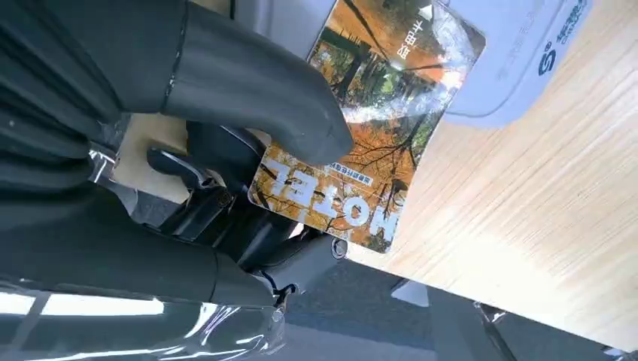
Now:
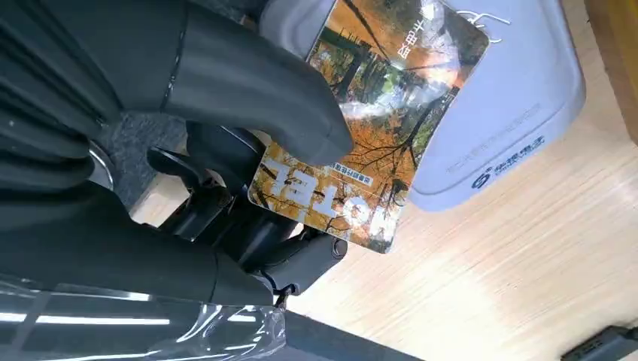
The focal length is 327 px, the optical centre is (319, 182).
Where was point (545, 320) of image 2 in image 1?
[619, 244]
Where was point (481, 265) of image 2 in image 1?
[541, 173]
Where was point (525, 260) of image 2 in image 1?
[595, 161]
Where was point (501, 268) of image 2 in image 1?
[566, 175]
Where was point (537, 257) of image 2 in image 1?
[610, 155]
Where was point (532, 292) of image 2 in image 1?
[604, 205]
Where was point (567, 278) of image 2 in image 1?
out of view
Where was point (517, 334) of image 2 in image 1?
[588, 264]
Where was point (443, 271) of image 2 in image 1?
[497, 184]
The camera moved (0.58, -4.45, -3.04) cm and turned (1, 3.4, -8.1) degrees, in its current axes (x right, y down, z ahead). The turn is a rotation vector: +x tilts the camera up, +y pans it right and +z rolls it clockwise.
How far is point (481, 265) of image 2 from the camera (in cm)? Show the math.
In image 1: (541, 173)
Lens distortion: small
With the camera's turn undone = (541, 173) rotated by (-1, -3.4, 8.1) degrees = (513, 208)
Shift in y = 208 - 265 = -57 px
Pixels from centre = 208 - 182 = 26 px
Depth = (focal length × move down - pixels from centre × move ahead) / shift = (327 × (-4.45) - 26 × (-3.04)) / (-57) = (-1455.15 - (-79.04)) / (-57) = -1376.11 / (-57) = 24.1 cm
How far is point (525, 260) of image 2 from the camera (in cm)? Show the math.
In image 1: (595, 161)
Lens distortion: small
With the camera's turn undone = (595, 161) rotated by (-1, -3.4, 8.1) degrees = (563, 203)
Shift in y = 203 - 260 = -57 px
Pixels from centre = 203 - 182 = 21 px
Depth = (focal length × move down - pixels from centre × move ahead) / shift = (327 × (-4.45) - 21 × (-3.04)) / (-57) = (-1455.15 - (-63.84)) / (-57) = -1391.31 / (-57) = 24.4 cm
